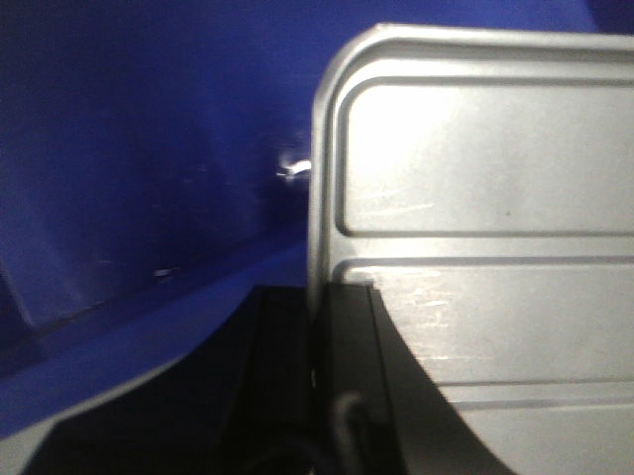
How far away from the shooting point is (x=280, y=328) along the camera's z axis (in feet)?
0.318

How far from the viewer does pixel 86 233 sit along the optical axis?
0.301 m

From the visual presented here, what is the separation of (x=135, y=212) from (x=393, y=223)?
0.711ft

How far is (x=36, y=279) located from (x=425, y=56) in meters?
0.274

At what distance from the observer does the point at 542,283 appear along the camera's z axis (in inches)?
5.40

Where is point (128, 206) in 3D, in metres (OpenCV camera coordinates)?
(-0.110, -0.006, 0.303)

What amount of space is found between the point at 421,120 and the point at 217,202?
8.12 inches

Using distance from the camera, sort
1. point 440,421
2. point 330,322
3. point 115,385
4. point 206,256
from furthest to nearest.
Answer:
point 206,256 > point 115,385 > point 330,322 > point 440,421

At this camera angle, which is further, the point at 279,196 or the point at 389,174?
the point at 279,196

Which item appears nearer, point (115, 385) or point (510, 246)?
point (510, 246)

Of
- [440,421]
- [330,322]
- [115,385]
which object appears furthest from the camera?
[115,385]

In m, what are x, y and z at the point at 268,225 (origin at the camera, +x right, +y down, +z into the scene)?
(-0.023, 0.006, 0.306)

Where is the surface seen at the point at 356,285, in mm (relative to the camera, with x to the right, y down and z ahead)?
(12, 17, 118)

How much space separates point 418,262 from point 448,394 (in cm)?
3.8

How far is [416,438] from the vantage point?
6.4 centimetres

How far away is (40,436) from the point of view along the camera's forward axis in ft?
0.849

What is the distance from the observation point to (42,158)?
0.302m

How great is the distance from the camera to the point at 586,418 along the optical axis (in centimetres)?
14.3

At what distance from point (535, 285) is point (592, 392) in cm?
3.7

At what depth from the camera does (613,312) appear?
5.40 inches

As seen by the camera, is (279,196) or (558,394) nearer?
(558,394)

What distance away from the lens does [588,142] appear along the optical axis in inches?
5.04

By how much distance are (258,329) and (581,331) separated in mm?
98
